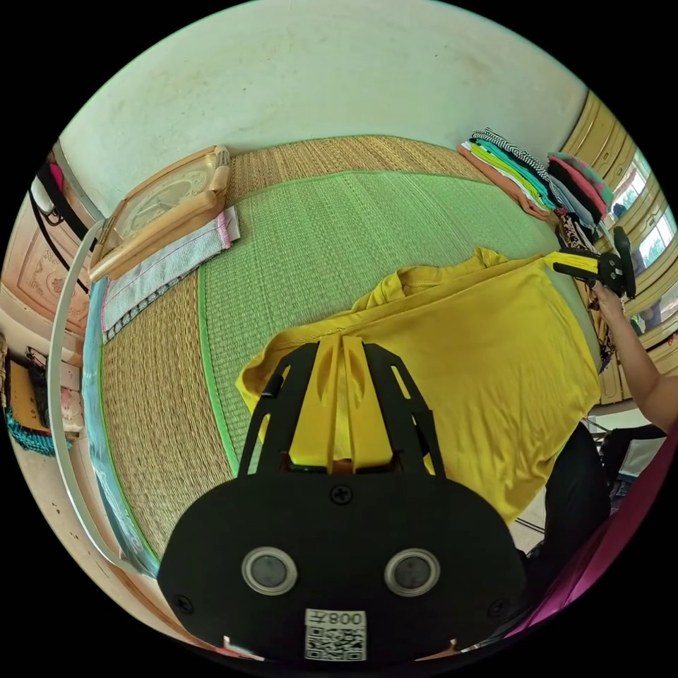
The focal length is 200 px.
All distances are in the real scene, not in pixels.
Prompt: What is the distance between the spot at (455, 369) and the spot at (180, 291), measured point to point?
Response: 50.3 centimetres.

Prompt: What is the distance between the spot at (461, 445) and the spot at (234, 293), measured point to point?
Response: 43.6 centimetres.

Prompt: What is the distance between the spot at (476, 428) and the spot at (224, 460), measured point to point?
Response: 38.1 centimetres.

Prompt: From this vantage point, how far off is the spot at (234, 293)?
Response: 29.7 centimetres.

Prompt: Farther one, the spot at (438, 184) or the spot at (476, 428)?
Response: The spot at (438, 184).

